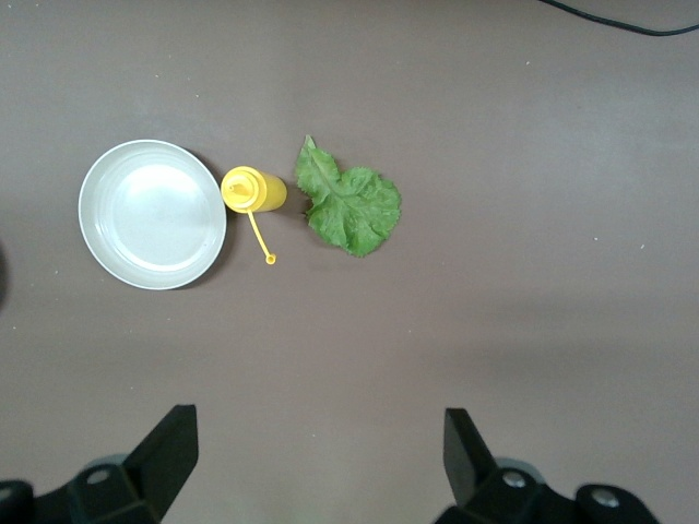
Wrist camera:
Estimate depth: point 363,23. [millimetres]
About 538mm.

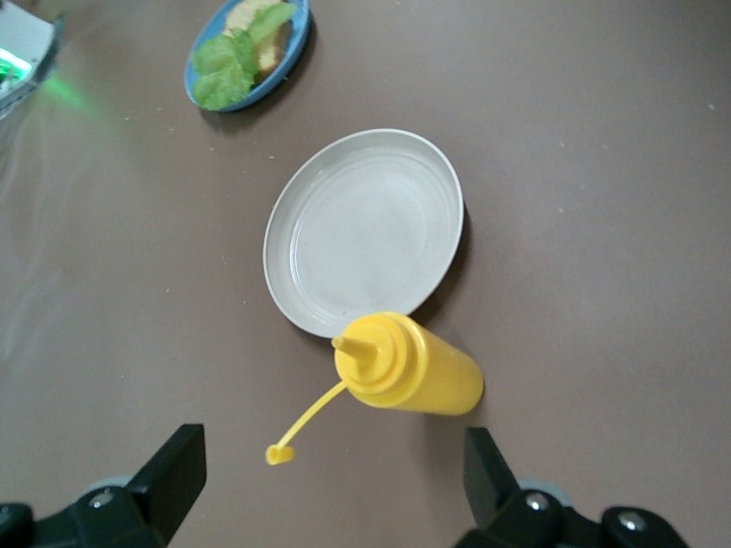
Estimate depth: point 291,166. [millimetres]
About 488mm.

